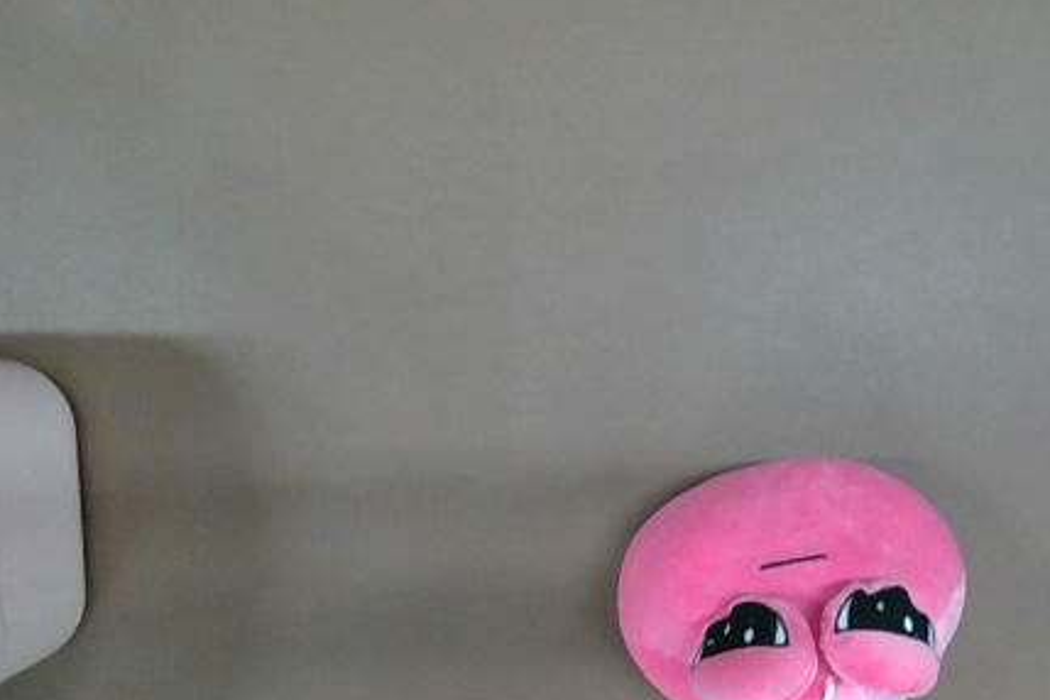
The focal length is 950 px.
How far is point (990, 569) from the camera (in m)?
0.596
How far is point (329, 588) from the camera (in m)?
0.621
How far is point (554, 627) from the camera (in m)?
0.615
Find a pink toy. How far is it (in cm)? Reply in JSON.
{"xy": [796, 586], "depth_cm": 46.5}
